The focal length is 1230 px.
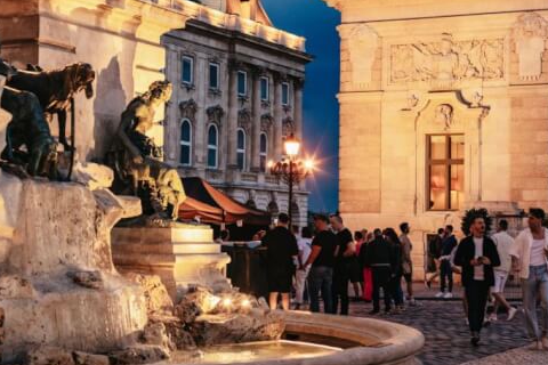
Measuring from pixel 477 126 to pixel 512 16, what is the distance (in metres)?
3.82

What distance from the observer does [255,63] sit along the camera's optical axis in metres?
76.6

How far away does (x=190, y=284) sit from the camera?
13.1 m

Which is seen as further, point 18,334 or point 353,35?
point 353,35

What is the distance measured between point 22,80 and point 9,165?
1.34 metres

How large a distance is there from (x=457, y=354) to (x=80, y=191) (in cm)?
577

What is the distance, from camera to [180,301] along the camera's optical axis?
12660mm

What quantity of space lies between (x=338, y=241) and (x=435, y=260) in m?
15.2

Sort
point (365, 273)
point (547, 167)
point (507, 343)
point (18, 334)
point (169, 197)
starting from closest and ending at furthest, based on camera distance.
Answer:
point (18, 334) → point (169, 197) → point (507, 343) → point (365, 273) → point (547, 167)

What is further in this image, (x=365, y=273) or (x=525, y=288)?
(x=365, y=273)

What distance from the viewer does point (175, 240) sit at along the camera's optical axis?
13273 millimetres

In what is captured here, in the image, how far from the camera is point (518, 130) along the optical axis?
40.5 m

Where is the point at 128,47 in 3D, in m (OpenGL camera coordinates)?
(-1.77, 1.64, -14.91)

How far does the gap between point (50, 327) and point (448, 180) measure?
33160mm

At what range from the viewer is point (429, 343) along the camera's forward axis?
1614cm

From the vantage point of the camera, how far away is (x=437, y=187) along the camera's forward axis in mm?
42327

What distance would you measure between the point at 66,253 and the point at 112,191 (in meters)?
2.96

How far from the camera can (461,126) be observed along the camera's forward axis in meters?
41.8

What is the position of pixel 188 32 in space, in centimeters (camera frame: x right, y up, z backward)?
(-482, 850, -6945)

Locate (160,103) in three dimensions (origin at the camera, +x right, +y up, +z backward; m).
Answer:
(-1.29, 0.90, -13.98)

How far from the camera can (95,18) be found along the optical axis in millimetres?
14197

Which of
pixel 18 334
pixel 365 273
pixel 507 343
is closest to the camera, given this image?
pixel 18 334
